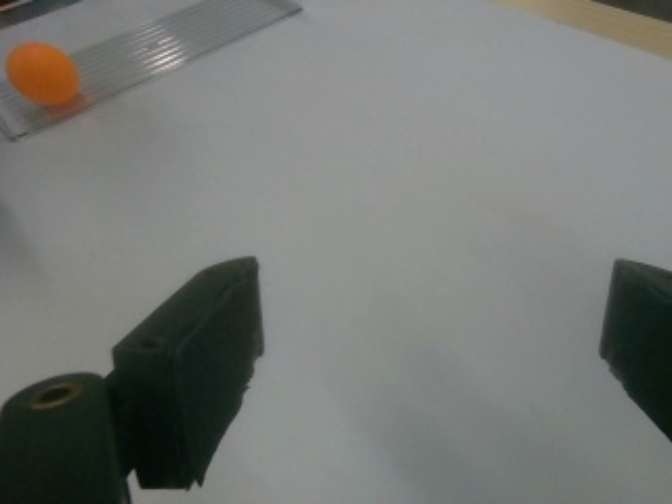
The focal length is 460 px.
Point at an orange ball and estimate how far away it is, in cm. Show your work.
Position in the image: (43, 70)
Endpoints: (43, 43), (43, 103)
Size in pixels = 103 - 43 = 60 px
Real size ≈ 4.0 cm
Depth = focal length · real size / size in pixels = 460 · 4.0 / 60 = 30.7 cm
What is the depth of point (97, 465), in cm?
4.9
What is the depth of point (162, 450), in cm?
6.6
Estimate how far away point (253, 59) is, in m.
0.355
